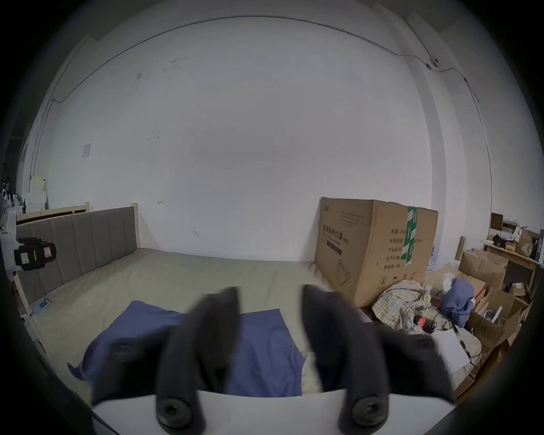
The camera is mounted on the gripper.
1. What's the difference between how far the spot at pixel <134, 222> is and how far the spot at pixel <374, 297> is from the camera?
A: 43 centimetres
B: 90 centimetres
A
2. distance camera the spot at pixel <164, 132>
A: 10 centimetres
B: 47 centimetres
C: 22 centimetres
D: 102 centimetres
D
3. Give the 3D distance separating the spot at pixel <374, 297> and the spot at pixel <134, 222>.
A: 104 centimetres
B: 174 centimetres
B
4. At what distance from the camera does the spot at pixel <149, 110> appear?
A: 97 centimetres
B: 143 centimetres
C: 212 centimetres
A
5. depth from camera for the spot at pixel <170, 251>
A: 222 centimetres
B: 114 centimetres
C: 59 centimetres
B
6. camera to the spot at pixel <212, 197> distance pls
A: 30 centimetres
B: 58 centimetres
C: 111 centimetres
C
